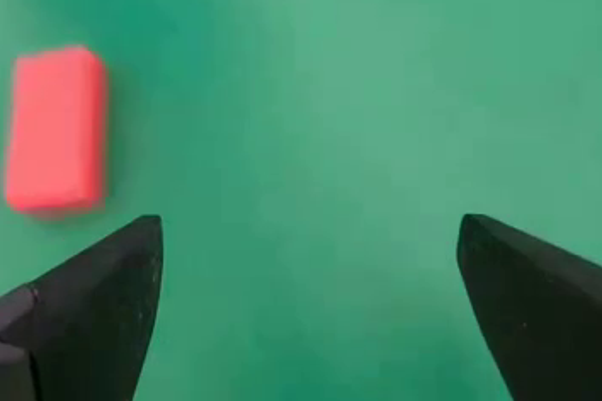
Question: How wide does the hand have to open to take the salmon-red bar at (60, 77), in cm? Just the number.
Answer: 3.3

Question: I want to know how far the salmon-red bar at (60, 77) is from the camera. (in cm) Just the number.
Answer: 20.1

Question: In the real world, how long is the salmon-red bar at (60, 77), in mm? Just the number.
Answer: 61

